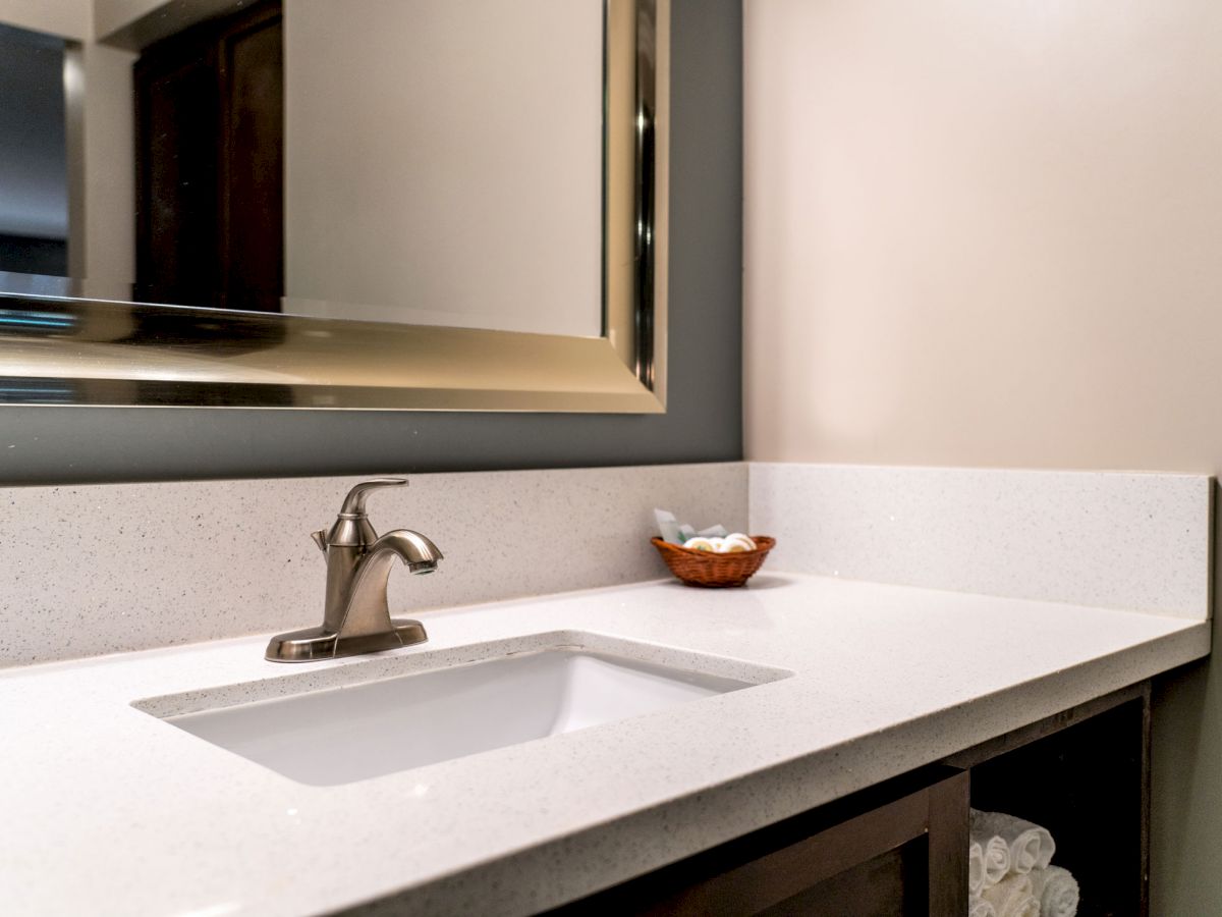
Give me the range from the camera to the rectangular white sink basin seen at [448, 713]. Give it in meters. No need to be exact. 1.31 meters
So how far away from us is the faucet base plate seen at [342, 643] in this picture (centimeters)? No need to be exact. 128 centimeters
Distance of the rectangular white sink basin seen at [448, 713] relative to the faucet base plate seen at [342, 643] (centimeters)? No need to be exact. 12 centimeters
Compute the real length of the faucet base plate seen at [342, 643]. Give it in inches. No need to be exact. 6 inches
